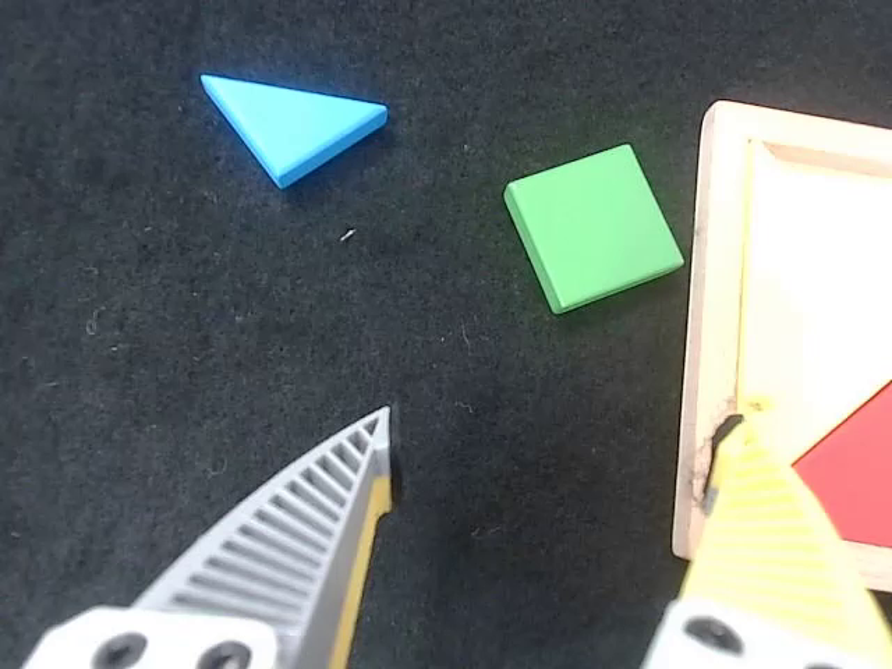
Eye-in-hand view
Should the camera pan right to bring the green square to the centre of the shot?
Yes
Facing the same way as the lens, would the green square be off to your left or right?
Right
